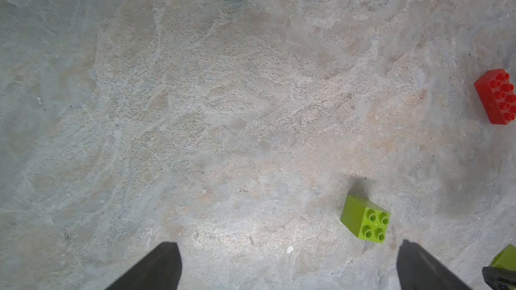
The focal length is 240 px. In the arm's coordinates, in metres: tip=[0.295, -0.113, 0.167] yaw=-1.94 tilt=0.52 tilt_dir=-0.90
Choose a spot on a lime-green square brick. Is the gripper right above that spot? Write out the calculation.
Lime-green square brick: pixel (364, 218)
Where the gripper would land: (249, 166)
Gap right in the picture ≈ 0.112 m
Gap up in the picture ≈ -0.050 m
Picture right, in the arm's axes = (cos(yaw), sin(yaw)) = (cos(-1.94), sin(-1.94)) = (-0.361, -0.933)
Picture up, in the arm's axes = (-sin(yaw), cos(yaw)) = (0.933, -0.361)
Move = gap right × picture right + gap up × picture up = 0.112 × (-0.361, -0.933) + (-0.050) × (0.933, -0.361) = (-0.087, -0.086) m
Target = tip + move = (0.295, -0.113) + (-0.087, -0.086) = (0.208, -0.199) m
Distance to move = √((-0.087)² + (-0.086)²) = 0.122 m
Lined up (within 0.02 m)? 0.122 ≥ 0.02, so no
